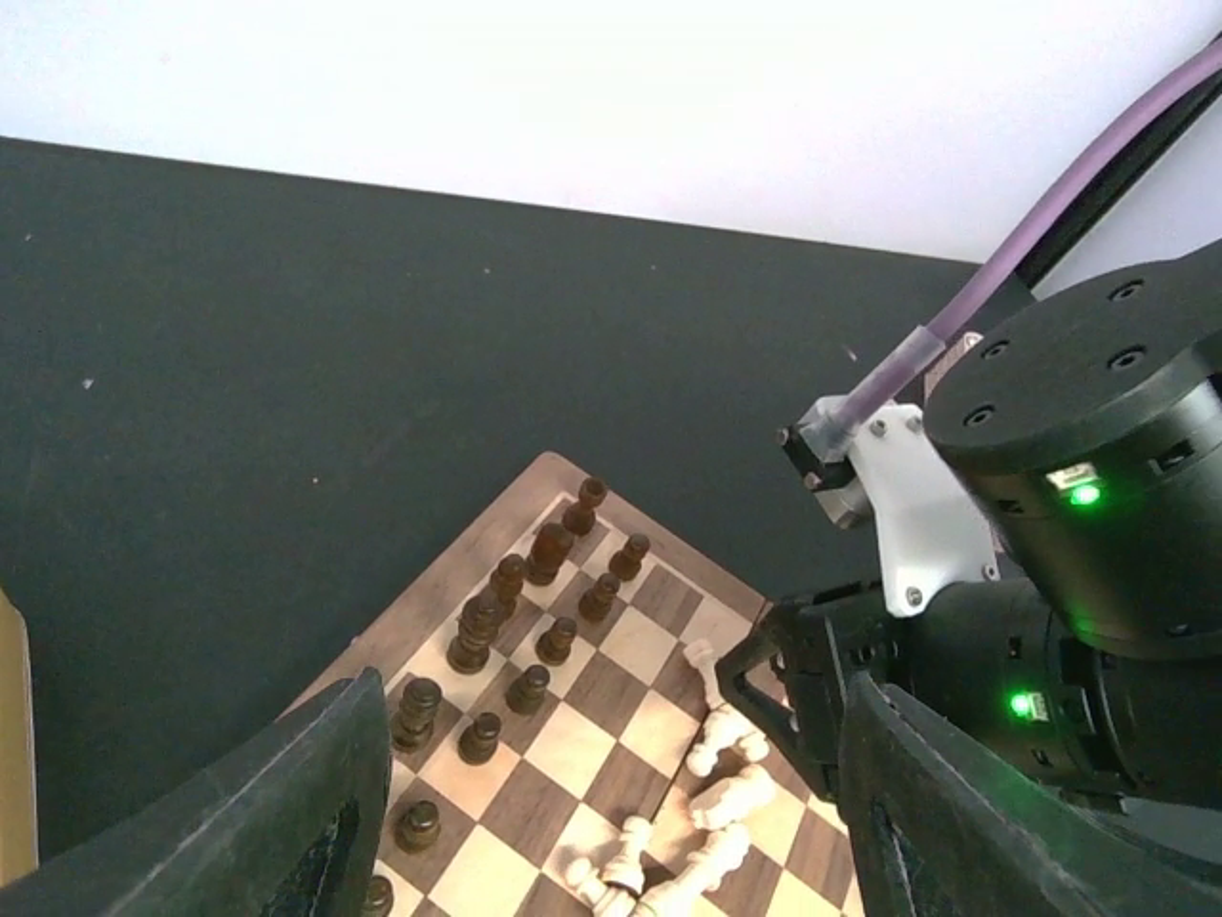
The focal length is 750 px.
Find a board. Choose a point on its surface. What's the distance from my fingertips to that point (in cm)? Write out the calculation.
Where the fingertips would meet: pixel (619, 722), depth: about 9.6 cm
Board: pixel (596, 759), depth: about 31.6 cm
Ahead = object depth - fingertip depth = 31.6 - 9.6 = 22.0 cm
Right of the fingertips: about -0.8 cm
Down from the fingertips: about 9.2 cm
Distance = sqrt(ahead^2 + right^2 + down^2) = sqrt(22.0^2 + (-0.8)^2 + 9.2^2) = 23.9 cm
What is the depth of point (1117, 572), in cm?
14.0
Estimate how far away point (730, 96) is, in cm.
59.6
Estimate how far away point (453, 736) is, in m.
0.30
